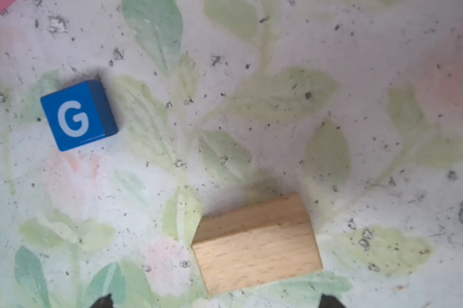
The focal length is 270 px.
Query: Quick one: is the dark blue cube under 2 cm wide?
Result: no
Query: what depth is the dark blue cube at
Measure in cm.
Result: around 14.6 cm
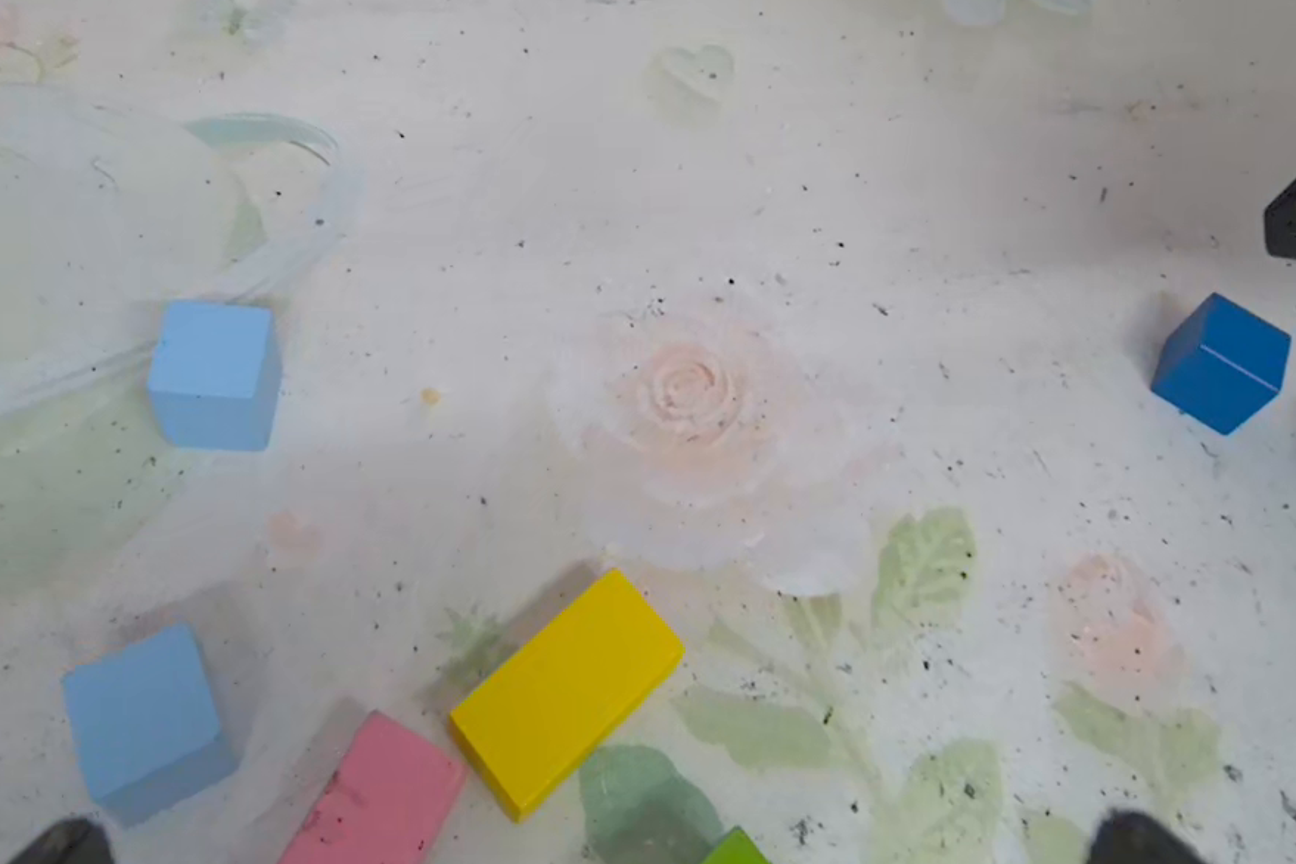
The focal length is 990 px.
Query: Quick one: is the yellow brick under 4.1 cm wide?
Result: yes
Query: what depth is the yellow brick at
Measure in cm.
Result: around 27.0 cm
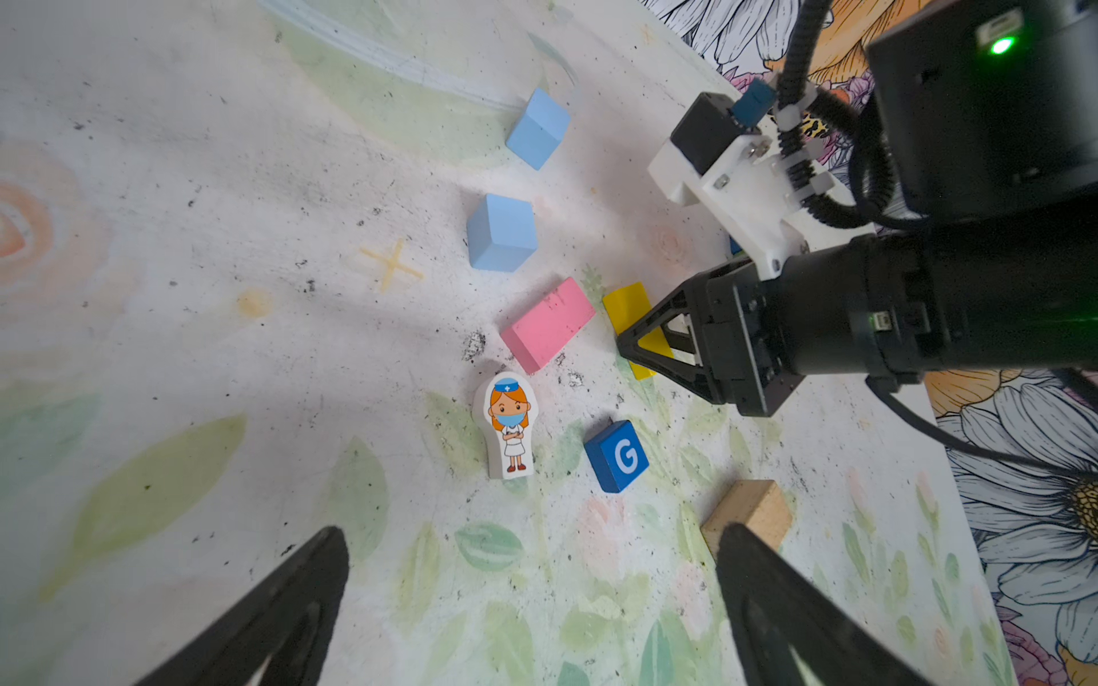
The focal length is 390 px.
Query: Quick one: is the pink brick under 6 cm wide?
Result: yes
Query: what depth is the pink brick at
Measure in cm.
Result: around 22.7 cm
